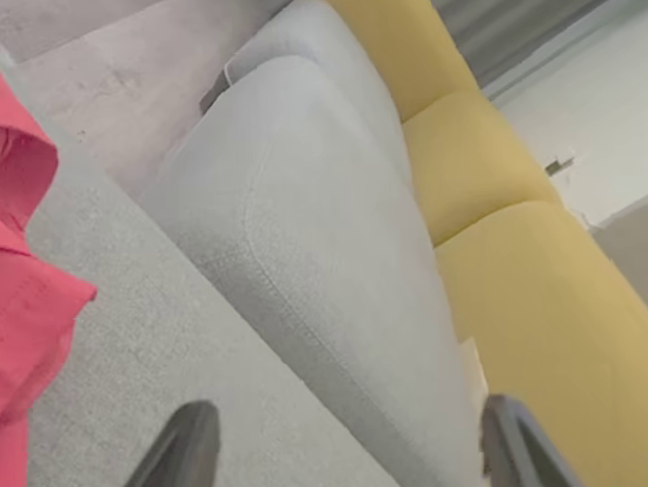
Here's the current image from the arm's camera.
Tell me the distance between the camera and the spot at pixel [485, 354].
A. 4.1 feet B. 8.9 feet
A
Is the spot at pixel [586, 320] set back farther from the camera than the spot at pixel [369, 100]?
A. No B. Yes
A
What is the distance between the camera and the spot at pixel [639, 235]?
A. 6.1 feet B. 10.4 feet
A
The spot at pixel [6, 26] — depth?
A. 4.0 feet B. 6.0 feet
A
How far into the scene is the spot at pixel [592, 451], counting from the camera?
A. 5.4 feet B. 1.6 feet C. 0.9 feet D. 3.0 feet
D
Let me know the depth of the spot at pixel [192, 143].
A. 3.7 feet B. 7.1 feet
A
